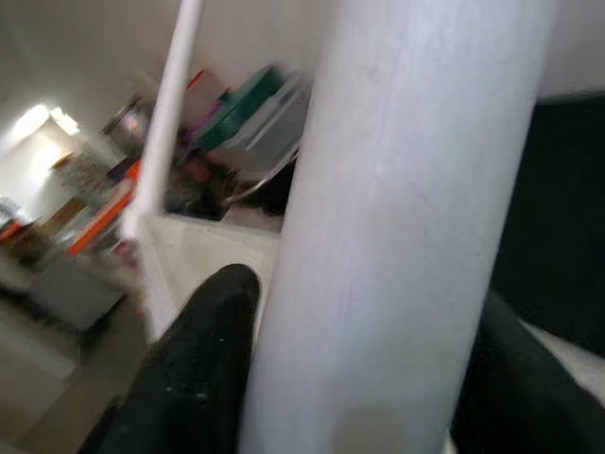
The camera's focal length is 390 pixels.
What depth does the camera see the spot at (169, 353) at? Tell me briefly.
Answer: The spot at (169, 353) sits 6.3 centimeters from the camera.
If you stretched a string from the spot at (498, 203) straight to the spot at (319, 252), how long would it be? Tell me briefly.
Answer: As the crow flies, the spot at (498, 203) to the spot at (319, 252) is 2.9 centimeters.
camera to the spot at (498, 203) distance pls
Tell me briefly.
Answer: Relative to the camera, the spot at (498, 203) sits at a depth of 6.1 centimeters.
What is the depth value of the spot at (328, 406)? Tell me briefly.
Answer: The spot at (328, 406) appears at a camera distance of 6.0 centimeters.
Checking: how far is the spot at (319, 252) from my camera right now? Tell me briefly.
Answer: The distance between the lens and the spot at (319, 252) is 6.1 centimeters.
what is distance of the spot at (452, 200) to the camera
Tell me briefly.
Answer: Along the camera's viewing axis, the spot at (452, 200) is 5.7 centimeters out.
